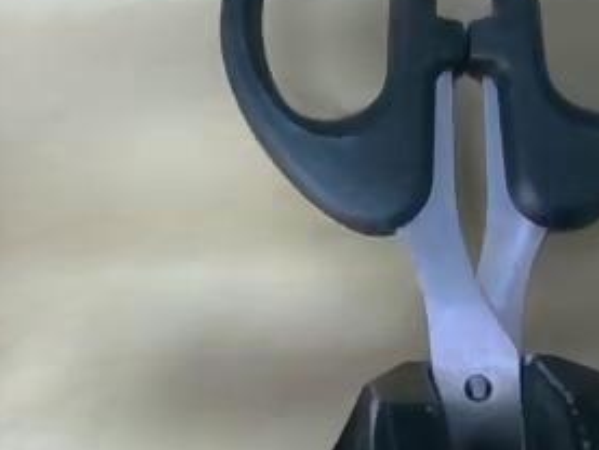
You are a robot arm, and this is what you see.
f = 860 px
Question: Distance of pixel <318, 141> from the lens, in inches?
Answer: 4.0 inches

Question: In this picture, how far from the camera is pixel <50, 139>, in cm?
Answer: 12.9 centimeters

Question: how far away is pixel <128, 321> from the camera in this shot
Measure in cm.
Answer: 12.0 centimeters

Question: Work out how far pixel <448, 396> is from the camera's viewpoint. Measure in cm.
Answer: 9.5 centimeters

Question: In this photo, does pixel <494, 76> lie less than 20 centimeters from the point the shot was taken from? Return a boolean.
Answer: true

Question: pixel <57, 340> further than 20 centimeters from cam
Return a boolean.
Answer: false

